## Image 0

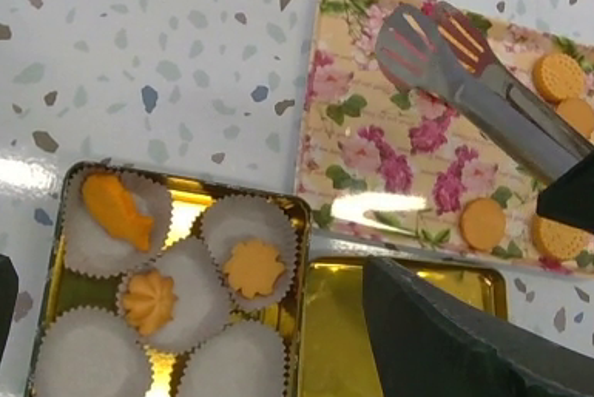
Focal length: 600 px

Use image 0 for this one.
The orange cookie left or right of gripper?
right
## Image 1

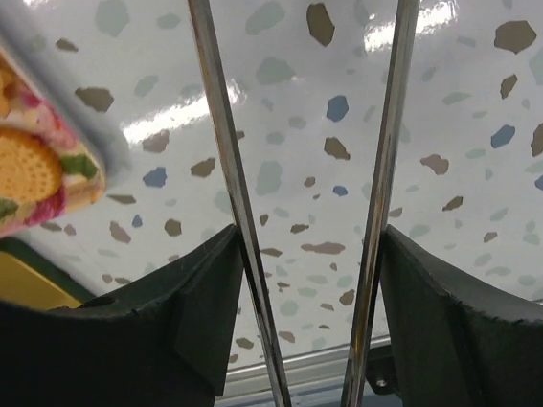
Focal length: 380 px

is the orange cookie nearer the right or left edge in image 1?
left
